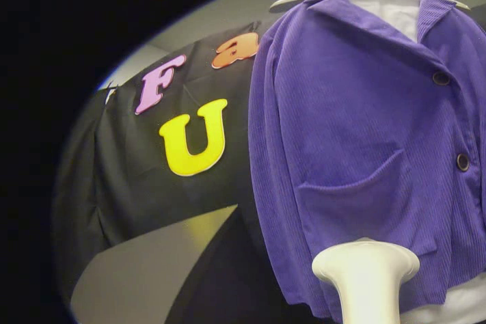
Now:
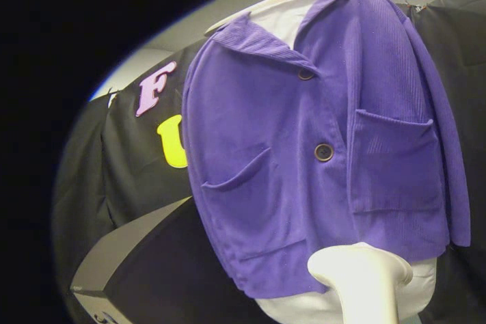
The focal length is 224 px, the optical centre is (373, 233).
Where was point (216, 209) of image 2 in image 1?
[316, 219]
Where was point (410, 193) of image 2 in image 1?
out of view
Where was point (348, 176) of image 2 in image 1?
[485, 187]
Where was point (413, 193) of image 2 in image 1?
out of view
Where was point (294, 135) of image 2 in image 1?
[431, 140]
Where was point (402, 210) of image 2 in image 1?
out of view
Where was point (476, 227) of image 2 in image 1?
out of view
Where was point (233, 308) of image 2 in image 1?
out of view
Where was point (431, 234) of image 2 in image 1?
out of view
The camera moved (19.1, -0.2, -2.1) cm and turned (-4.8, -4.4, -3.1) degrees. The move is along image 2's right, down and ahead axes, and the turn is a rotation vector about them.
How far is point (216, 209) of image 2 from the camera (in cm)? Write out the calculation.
Same point in image 1: (316, 219)
Lens distortion: too large to triangulate
Depth by eye ≈ 26.5 cm
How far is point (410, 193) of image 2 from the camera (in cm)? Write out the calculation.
Same point in image 1: out of view, so can't triangulate
Depth by eye ≈ 29.0 cm
